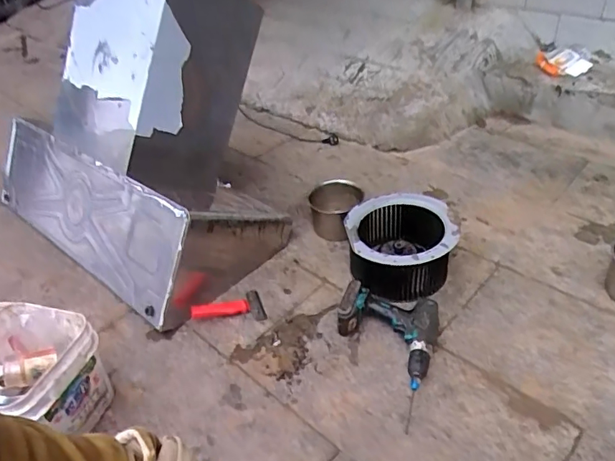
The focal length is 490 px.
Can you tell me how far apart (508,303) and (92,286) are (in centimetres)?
100.7

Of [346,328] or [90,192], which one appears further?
[90,192]

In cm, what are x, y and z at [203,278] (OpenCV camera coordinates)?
(-26.1, 12.1, 124.7)

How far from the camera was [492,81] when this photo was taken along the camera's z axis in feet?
6.309

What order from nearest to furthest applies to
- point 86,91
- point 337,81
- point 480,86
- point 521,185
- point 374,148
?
point 86,91 → point 521,185 → point 374,148 → point 480,86 → point 337,81

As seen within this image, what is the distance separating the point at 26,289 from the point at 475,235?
117.1 cm

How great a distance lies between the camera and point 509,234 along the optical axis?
4.289ft

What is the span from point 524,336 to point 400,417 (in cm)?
31.9

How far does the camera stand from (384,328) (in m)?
1.039

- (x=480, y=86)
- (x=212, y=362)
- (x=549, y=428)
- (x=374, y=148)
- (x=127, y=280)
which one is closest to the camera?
(x=549, y=428)

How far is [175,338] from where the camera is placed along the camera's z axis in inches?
43.05

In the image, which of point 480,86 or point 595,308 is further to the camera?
point 480,86

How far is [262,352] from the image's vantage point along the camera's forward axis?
1022 mm

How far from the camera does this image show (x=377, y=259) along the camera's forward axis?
3.429ft

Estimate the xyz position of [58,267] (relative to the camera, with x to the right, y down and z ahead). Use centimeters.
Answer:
(-66.4, 9.9, 133.3)

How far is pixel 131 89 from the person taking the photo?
132.8cm

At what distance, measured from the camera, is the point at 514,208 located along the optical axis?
1412 mm

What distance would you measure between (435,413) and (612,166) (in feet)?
3.655

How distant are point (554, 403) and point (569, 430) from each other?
2.22 inches

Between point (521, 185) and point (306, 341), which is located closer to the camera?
point (306, 341)

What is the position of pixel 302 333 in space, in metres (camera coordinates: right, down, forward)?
(-0.010, 0.218, 1.046)

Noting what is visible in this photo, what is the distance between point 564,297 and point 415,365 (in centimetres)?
43.4

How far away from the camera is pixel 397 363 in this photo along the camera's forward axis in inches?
38.71
